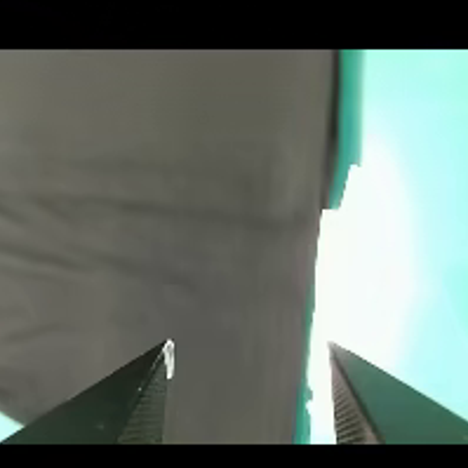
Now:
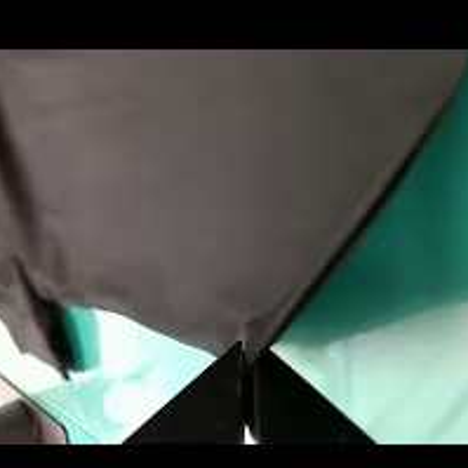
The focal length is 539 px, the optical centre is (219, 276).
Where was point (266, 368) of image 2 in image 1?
on the gripper
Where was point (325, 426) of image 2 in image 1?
on the gripper
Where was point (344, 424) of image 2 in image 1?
on the gripper
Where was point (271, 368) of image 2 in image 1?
on the gripper
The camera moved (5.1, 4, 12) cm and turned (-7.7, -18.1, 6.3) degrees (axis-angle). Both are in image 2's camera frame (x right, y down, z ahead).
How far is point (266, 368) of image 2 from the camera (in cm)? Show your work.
In image 1: it moves with the camera, so can't triangulate
Depth ≈ 14.4 cm
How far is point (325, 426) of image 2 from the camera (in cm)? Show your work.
In image 1: it moves with the camera, so can't triangulate
Depth ≈ 11.2 cm
